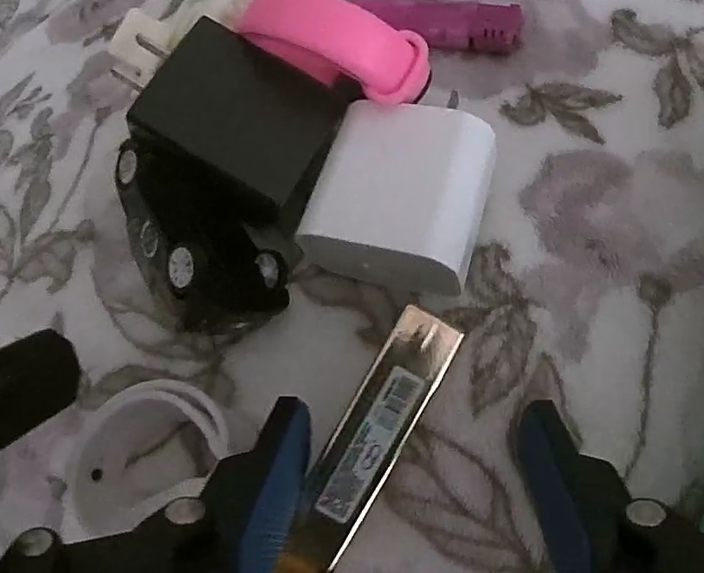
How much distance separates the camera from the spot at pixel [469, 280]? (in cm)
approximately 14.2 cm

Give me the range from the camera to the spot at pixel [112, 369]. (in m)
approximately 0.164 m

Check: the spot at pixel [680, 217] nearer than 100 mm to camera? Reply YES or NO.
NO

